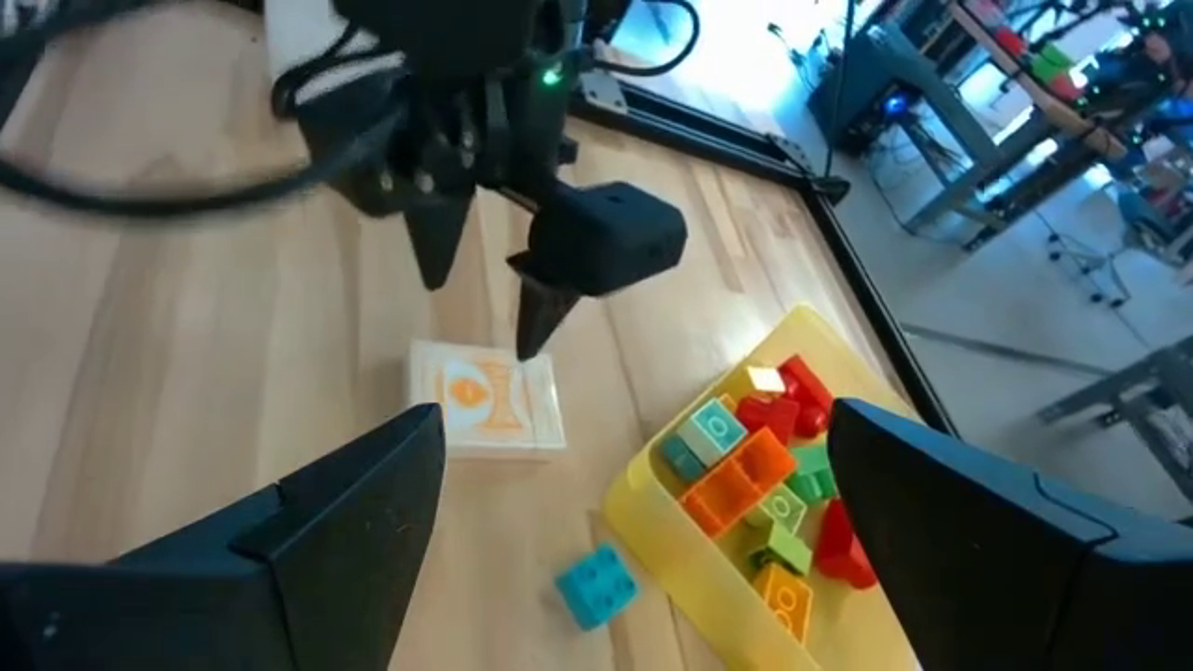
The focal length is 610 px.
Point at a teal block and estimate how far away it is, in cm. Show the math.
Pixel: (711, 429)
Edges: (694, 412), (728, 451)
Size in pixels = √((728 - 694)² + (451 - 412)²) = 52 px
Real size ≈ 3.3 cm
Depth = focal length · real size / size in pixels = 610 · 3.3 / 52 = 38.7 cm
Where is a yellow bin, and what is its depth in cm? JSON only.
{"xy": [698, 567], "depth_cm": 32.6}
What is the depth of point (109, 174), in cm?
34.4
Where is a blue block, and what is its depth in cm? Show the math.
Pixel: (599, 588)
Edges: (569, 608), (625, 567)
Size in pixels = √((625 - 569)² + (608 - 567)²) = 69 px
Real size ≈ 3.6 cm
Depth = focal length · real size / size in pixels = 610 · 3.6 / 69 = 31.8 cm
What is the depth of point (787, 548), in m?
0.380
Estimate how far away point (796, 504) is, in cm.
41.9
